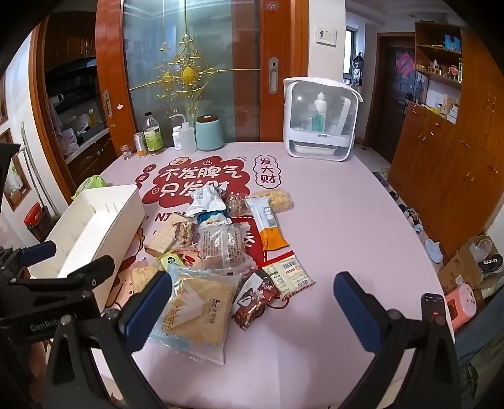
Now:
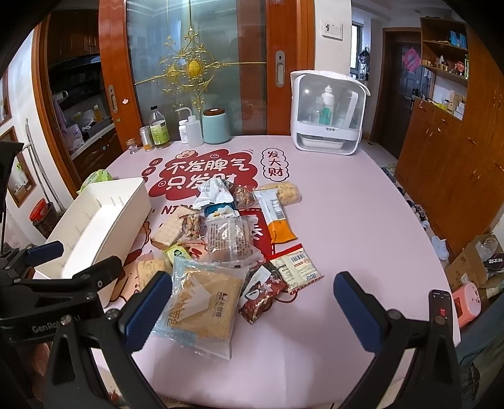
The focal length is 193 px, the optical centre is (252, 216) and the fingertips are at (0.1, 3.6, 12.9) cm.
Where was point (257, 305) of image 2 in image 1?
[249, 312]
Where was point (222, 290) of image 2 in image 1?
[215, 297]
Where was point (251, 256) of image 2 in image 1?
[244, 263]
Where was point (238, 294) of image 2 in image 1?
[231, 301]
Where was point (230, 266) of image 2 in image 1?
[223, 273]
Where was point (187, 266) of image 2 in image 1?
[180, 273]
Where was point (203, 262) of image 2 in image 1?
[197, 270]
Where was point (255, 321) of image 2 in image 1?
[248, 327]
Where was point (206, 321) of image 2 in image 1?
[200, 327]
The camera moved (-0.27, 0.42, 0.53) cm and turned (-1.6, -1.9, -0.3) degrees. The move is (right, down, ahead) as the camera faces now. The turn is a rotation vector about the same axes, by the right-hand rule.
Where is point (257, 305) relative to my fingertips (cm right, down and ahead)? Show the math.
Match in image 1: (249, 312)
Lens distortion: small
Without the rotation = (249, 312) rotated by (1.6, 1.9, 0.3) degrees = (255, 305)
Parallax in x = 255 - 257 = -2 px, too small to triangulate
Estimated depth ≈ 26.4 cm
Right of the camera ≈ 0.6 cm
Down from the camera ≈ 13.2 cm
From the fingertips = (right, down, depth) - fingertips = (0.6, 13.2, 26.4) - (0.1, 3.6, 12.9) = (0.5, 9.6, 13.5) cm
Is that point where the fingertips would close? no
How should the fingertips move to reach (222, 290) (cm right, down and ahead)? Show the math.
Match in image 1: (215, 297)
Lens distortion: small
Without the rotation = (215, 297) rotated by (1.6, 1.9, 0.3) degrees = (222, 290)
Parallax in x = 222 - 222 = 0 px, too small to triangulate
Estimated depth ≈ 27.1 cm
Right of the camera ≈ -4.5 cm
Down from the camera ≈ 11.0 cm
From the fingertips = (right, down, depth) - fingertips = (-4.5, 11.0, 27.1) - (0.1, 3.6, 12.9) = (-4.6, 7.4, 14.2) cm
Is that point where the fingertips would close? no
